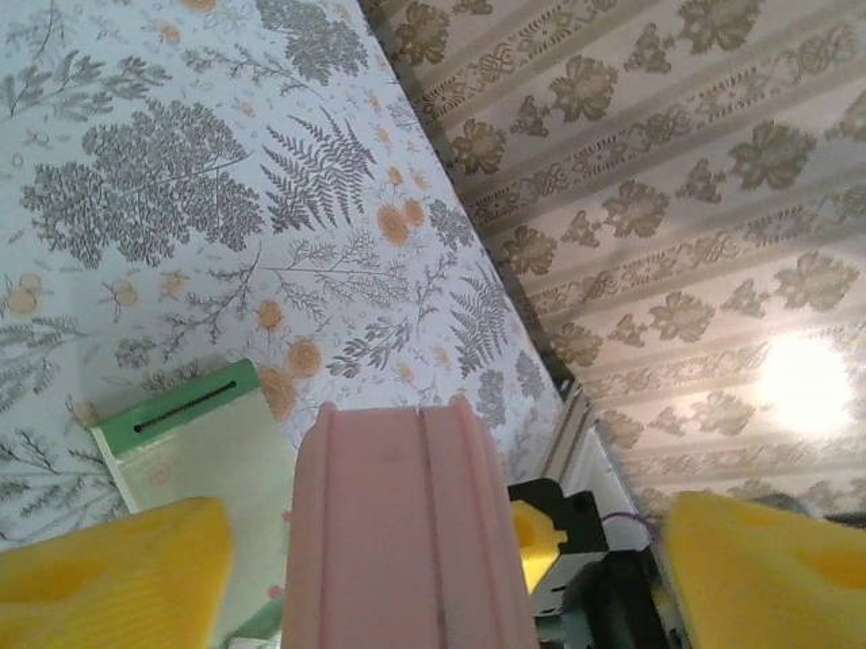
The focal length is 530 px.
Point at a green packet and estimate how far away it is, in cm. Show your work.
Pixel: (203, 453)
Opposite edges: (168, 393), (270, 599)
Size in pixels = sqrt((270 - 168)**2 + (599 - 393)**2) = 230 px
True size ~ 12.3 cm
Depth = focal length * true size / size in pixels = 530 * 12.3 / 230 = 28.3 cm
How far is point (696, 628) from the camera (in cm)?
8.4
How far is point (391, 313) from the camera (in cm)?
46.1
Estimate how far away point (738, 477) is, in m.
0.681
